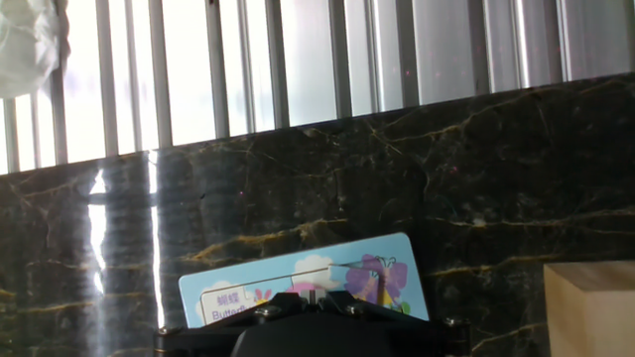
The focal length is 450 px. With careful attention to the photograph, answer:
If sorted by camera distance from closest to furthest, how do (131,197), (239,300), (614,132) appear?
(614,132) < (239,300) < (131,197)

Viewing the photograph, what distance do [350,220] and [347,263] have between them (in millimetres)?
25

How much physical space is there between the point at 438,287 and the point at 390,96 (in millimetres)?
114

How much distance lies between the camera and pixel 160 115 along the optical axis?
0.970 ft

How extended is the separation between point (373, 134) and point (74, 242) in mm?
215

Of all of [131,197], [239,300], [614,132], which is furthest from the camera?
[131,197]

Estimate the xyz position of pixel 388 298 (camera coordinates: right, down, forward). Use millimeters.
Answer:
(39, 72, 259)

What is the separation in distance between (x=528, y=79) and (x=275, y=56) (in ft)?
0.487

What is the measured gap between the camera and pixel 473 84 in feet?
0.840

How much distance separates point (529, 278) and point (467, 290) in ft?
0.109

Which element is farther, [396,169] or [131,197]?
[131,197]

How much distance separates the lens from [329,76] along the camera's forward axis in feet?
0.896

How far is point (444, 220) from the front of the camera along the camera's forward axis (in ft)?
0.845

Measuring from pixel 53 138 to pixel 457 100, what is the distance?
0.886ft

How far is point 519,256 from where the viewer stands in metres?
0.249

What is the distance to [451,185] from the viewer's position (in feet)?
0.842

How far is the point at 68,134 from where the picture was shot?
30.9 centimetres

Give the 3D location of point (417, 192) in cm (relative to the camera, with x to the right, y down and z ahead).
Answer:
(5.6, 1.1, 26.1)

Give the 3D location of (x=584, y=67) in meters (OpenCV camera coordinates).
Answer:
(0.143, -0.058, 0.244)

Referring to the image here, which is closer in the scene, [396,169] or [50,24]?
[396,169]

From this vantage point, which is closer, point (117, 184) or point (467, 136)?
point (467, 136)

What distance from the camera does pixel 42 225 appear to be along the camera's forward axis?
1.025 ft

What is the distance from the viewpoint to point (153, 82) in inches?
11.69
